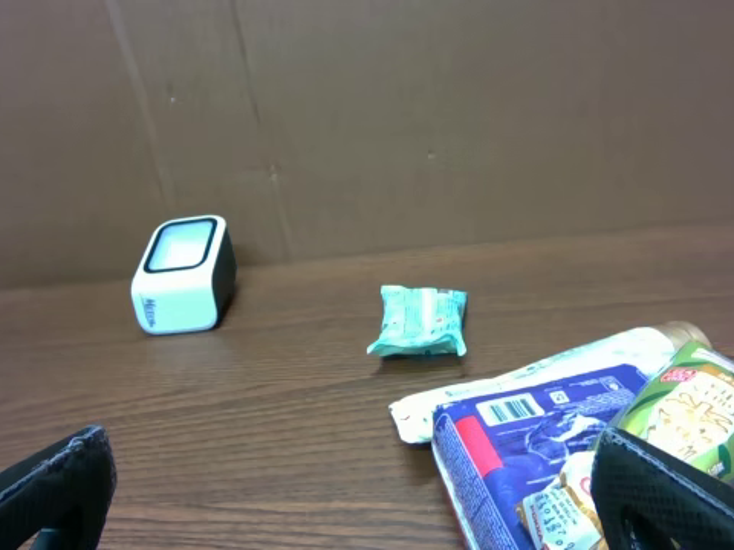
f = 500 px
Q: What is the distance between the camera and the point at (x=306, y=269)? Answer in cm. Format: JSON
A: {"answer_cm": 62.4}
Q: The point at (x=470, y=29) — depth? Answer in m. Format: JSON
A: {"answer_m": 0.522}
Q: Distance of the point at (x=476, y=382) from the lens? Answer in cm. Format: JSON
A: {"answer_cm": 36.8}
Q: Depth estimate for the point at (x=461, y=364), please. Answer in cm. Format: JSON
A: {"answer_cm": 41.2}
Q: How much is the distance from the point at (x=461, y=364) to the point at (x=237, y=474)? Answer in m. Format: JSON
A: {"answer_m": 0.193}
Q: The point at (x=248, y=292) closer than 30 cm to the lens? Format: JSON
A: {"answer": false}
